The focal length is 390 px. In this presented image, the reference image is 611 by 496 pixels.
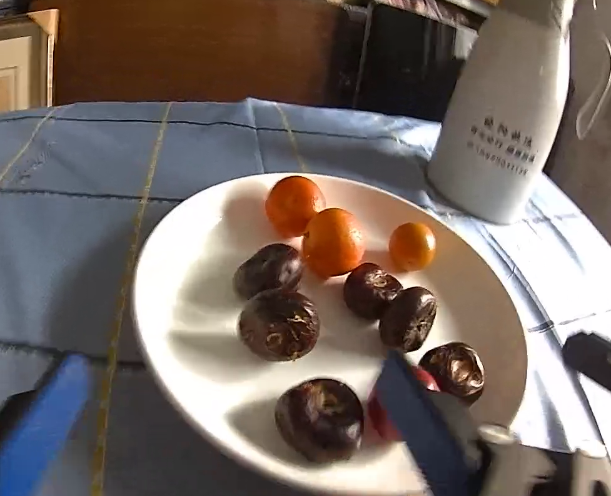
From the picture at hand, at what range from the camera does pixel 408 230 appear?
11.31 inches

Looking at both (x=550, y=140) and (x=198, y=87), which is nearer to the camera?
(x=550, y=140)

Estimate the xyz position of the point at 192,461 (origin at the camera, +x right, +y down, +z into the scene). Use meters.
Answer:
(-0.051, 0.104, 0.160)

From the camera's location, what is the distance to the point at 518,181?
0.391 meters

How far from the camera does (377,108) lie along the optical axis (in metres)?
1.121

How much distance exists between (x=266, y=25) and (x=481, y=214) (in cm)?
84.4

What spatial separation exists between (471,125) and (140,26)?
89.8 cm

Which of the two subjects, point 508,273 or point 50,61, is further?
point 50,61

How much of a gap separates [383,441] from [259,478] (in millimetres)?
65

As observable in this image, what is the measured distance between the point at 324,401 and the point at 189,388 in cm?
6.4

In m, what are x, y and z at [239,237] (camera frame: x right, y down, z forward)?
(-0.049, -0.008, 0.281)

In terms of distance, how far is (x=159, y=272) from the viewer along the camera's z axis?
0.698ft

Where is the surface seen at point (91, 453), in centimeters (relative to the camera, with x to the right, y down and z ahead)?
(-9.9, 10.2, 14.5)

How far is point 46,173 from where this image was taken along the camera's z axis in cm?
30.6

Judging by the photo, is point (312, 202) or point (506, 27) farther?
point (506, 27)

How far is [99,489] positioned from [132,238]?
0.184 meters

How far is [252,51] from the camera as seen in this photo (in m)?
0.984

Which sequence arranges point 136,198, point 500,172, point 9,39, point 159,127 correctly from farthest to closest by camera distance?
point 9,39
point 159,127
point 500,172
point 136,198

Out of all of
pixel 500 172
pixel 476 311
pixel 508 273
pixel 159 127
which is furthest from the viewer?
pixel 159 127

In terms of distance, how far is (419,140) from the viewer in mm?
553

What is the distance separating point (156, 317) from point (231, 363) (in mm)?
49

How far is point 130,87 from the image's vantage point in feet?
3.047

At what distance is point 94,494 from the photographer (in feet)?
0.429
